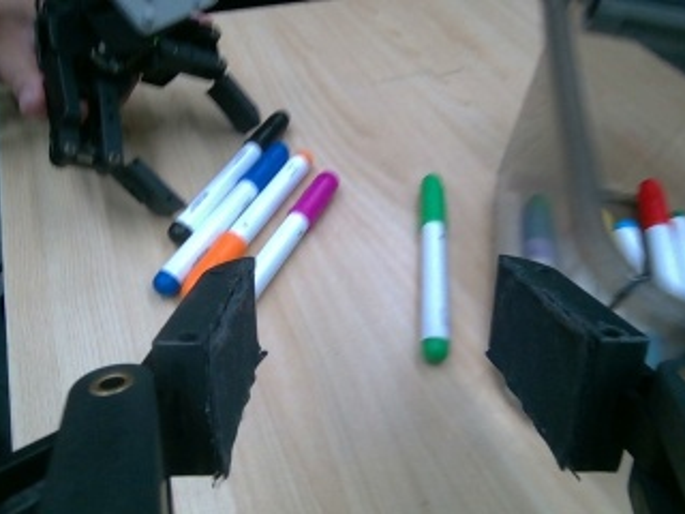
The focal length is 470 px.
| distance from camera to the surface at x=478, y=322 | 27 cm. |
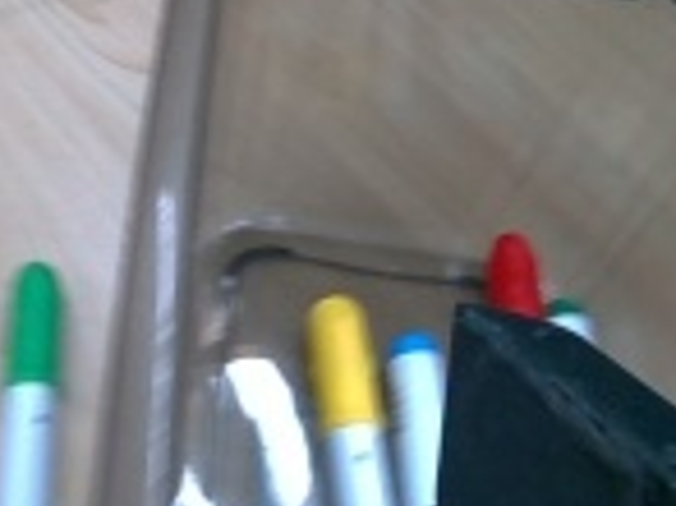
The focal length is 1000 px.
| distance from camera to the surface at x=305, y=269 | 34 cm. |
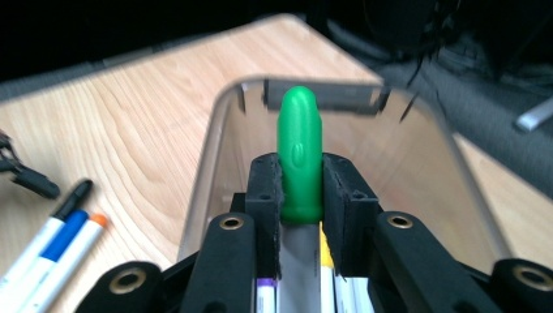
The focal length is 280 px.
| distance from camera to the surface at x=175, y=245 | 26 cm. |
